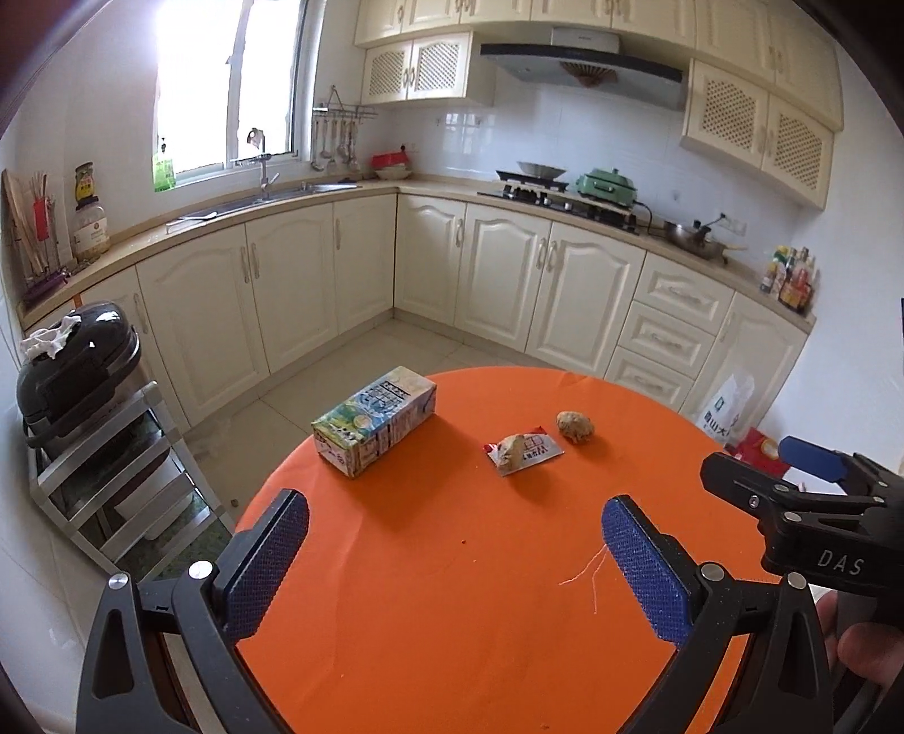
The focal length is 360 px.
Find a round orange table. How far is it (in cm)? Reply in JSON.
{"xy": [452, 621], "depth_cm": 18.1}
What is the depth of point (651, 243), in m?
1.193
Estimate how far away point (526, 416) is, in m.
0.340
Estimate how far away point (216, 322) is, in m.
1.144
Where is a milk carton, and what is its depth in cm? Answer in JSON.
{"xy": [376, 419], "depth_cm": 27.4}
